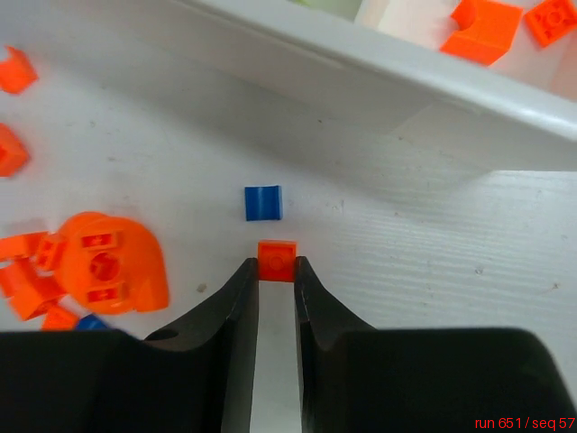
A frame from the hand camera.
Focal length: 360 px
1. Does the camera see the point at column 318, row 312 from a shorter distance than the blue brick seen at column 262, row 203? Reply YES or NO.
YES
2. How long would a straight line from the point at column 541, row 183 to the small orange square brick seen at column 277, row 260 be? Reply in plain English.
Looks like 0.119m.
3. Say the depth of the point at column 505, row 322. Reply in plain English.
Its depth is about 0.159m.
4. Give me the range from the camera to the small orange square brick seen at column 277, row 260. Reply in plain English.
Maybe 0.149m.
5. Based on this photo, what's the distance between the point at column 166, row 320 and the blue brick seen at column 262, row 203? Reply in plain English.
~0.078m
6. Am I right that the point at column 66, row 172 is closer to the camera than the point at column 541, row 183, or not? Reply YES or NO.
NO
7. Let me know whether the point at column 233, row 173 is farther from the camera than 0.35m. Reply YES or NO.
NO
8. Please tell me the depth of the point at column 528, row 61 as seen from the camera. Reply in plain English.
Maybe 0.146m.
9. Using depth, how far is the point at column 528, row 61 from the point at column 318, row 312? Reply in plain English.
0.141m or so.
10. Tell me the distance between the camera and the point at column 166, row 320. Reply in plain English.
0.179m from the camera.
